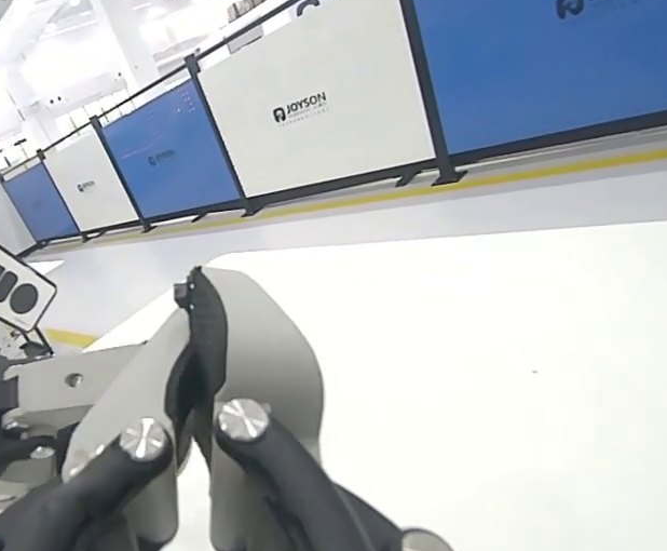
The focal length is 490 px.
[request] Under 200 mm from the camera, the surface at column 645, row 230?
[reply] No.
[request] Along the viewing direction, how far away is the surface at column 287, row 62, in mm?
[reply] 2456 mm from the camera.
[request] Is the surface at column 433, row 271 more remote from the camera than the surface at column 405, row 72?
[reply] No.
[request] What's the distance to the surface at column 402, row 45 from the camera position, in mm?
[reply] Roughly 2186 mm.
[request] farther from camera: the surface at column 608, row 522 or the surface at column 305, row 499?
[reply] Farther: the surface at column 608, row 522
